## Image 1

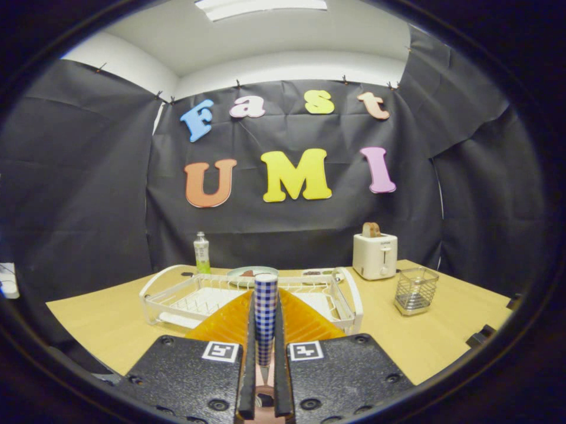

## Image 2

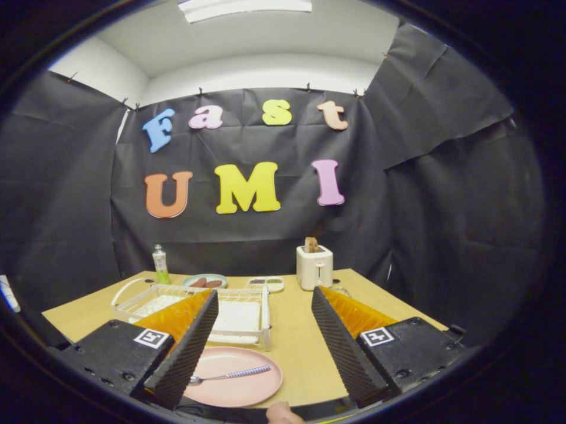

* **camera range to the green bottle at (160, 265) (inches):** 26.4
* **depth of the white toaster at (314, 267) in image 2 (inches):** 26.7
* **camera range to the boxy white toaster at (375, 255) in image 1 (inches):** 22.7
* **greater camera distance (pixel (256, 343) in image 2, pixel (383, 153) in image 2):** pixel (383, 153) in image 2
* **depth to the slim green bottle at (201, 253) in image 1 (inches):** 26.2
